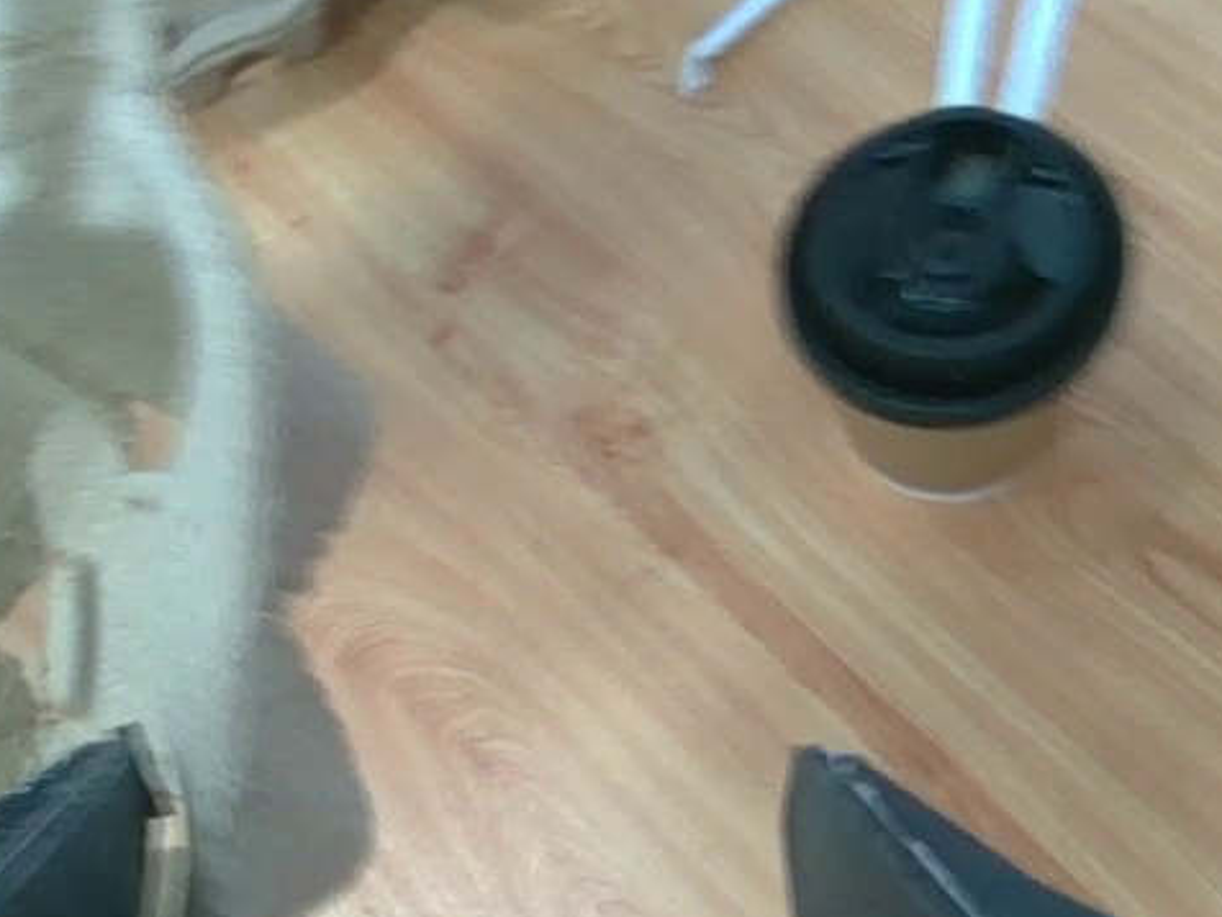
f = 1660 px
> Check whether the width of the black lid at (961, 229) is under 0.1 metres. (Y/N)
Y
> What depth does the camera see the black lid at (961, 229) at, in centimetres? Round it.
about 42 centimetres
